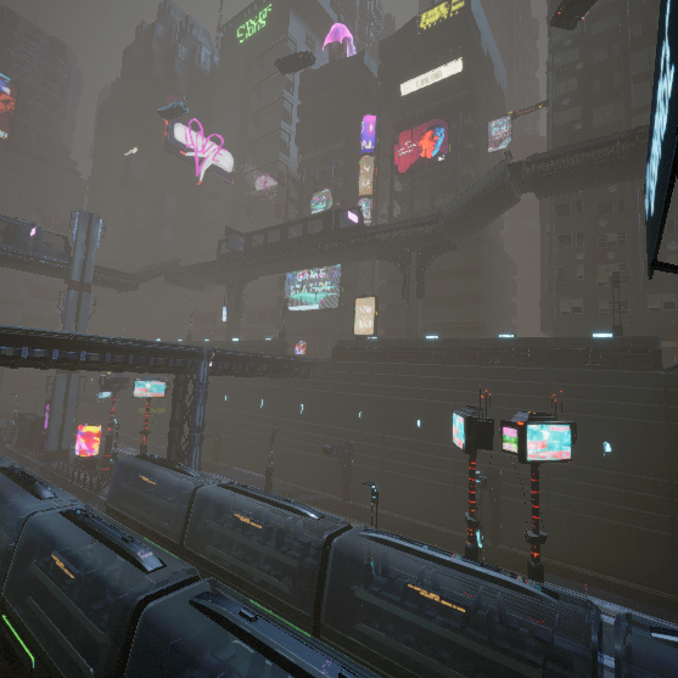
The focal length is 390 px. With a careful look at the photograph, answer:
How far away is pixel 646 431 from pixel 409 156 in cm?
3524

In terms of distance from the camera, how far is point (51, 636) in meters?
13.0

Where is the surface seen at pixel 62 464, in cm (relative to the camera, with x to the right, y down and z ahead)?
(-2546, 1149, 3521)

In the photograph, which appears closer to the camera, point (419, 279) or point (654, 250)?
point (654, 250)

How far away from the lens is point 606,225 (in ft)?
115

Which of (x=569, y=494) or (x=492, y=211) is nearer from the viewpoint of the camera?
(x=569, y=494)

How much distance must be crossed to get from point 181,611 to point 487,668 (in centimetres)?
1002

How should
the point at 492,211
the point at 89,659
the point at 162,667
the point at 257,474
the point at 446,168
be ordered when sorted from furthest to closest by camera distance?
1. the point at 446,168
2. the point at 257,474
3. the point at 492,211
4. the point at 89,659
5. the point at 162,667

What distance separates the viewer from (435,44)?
4614 cm

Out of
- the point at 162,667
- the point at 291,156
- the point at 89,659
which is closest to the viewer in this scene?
the point at 162,667

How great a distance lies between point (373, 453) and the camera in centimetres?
3333

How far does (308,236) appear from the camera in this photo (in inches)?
1619

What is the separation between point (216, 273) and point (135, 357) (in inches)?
1165

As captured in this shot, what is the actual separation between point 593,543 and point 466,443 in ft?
50.4

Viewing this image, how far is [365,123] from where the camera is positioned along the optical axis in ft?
179

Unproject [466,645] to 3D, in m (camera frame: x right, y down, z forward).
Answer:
(3.57, 8.62, 11.43)

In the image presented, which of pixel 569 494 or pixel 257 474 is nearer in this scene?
pixel 569 494

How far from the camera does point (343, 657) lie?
13339 mm

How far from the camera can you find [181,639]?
9.31 metres

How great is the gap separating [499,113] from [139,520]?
205 ft

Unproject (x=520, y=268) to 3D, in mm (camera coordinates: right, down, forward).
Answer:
(36807, -14526, 80566)

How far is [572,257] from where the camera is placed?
35.1 metres

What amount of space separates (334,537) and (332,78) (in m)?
60.6
